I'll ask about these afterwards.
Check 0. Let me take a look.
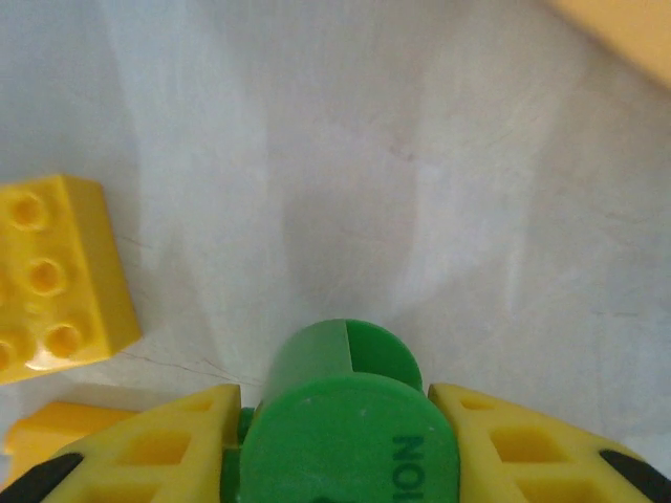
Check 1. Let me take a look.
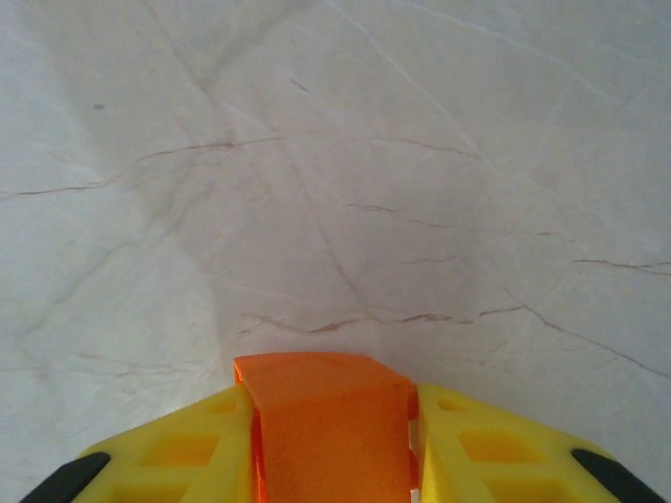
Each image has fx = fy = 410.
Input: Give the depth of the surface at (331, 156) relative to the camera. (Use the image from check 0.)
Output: I'd estimate 0.121 metres.
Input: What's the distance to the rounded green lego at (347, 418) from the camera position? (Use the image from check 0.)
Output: 0.067 metres.
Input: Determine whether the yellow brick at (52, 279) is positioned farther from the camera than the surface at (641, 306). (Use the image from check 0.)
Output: no
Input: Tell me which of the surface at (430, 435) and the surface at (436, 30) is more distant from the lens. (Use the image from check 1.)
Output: I think the surface at (436, 30).
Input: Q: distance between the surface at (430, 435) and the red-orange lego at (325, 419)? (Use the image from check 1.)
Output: The distance is about 0.020 metres.
